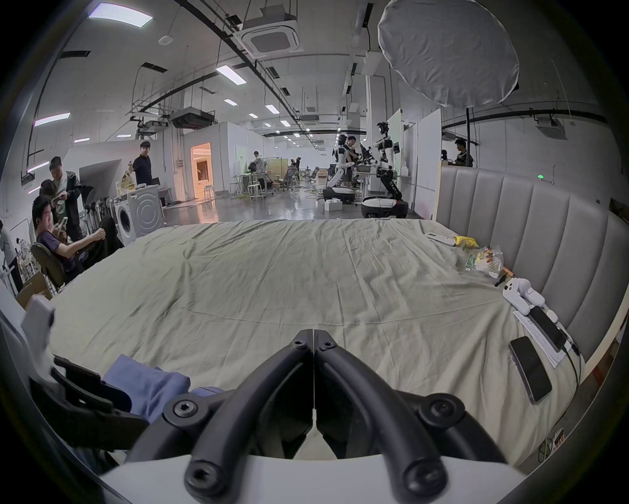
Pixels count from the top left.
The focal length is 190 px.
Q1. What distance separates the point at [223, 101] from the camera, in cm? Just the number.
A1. 496.8

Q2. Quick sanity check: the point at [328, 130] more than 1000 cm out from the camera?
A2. no

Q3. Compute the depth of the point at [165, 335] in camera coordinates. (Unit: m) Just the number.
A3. 0.277

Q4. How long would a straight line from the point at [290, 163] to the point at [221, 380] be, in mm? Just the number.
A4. 7166

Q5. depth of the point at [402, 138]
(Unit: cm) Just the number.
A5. 312.2

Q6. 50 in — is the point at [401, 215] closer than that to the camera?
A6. no

